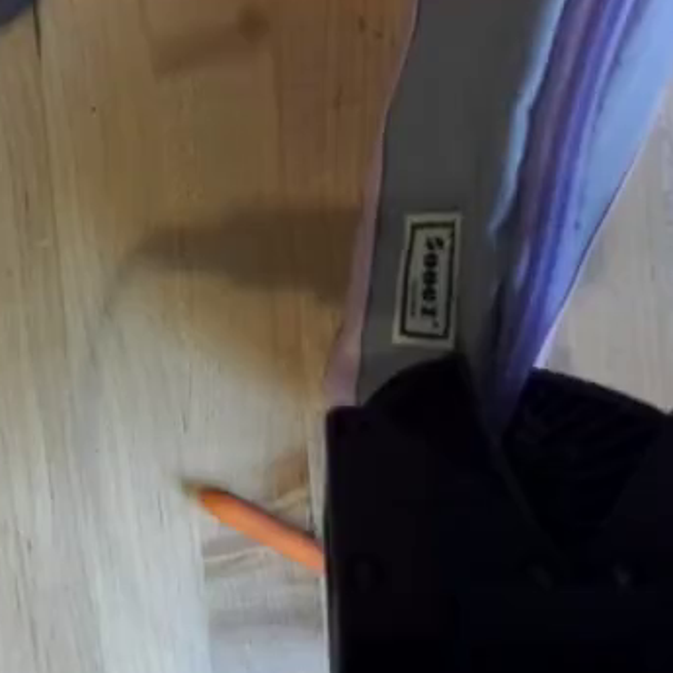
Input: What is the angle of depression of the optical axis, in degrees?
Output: 85
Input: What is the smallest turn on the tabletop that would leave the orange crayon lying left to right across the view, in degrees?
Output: 25
